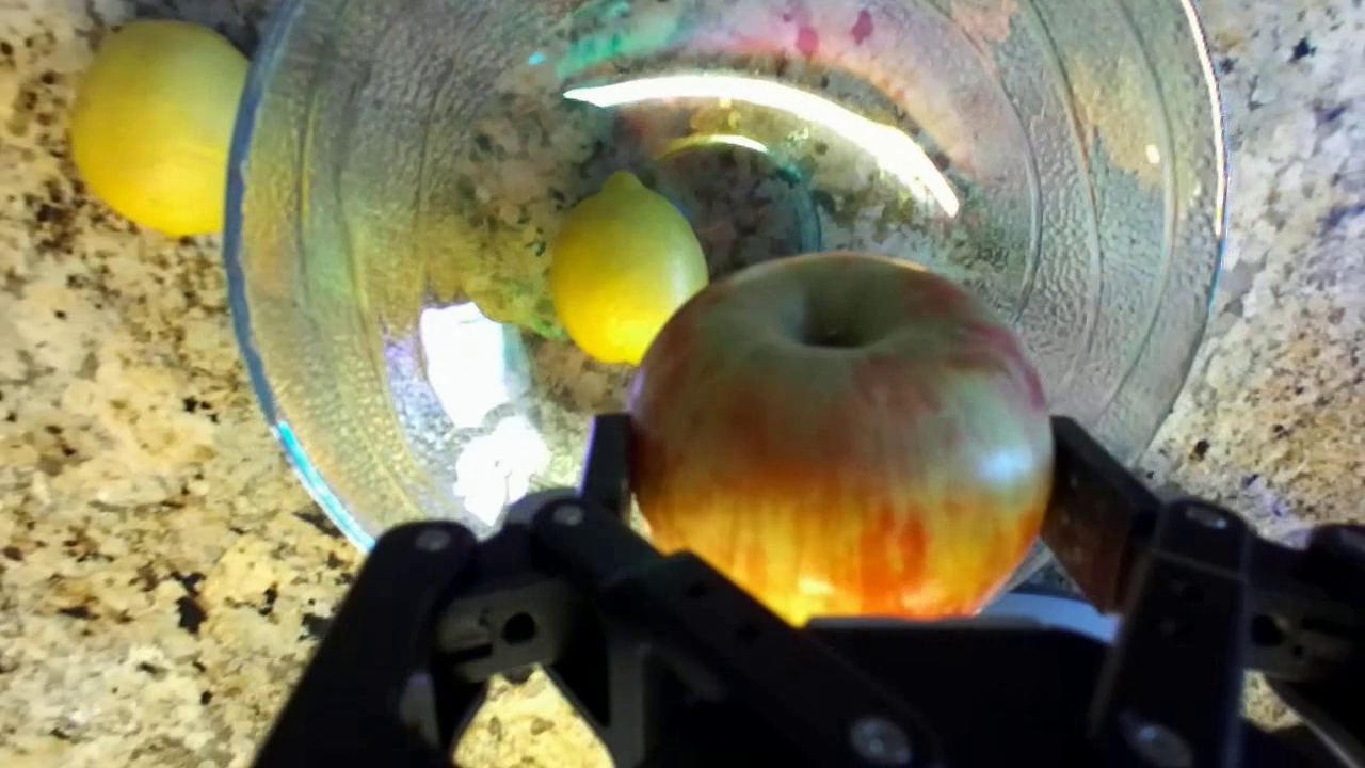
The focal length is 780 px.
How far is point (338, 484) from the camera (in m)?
0.250
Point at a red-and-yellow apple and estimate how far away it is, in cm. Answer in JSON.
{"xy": [841, 449], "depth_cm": 12.4}
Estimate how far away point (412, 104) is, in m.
0.246
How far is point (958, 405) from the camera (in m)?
0.128
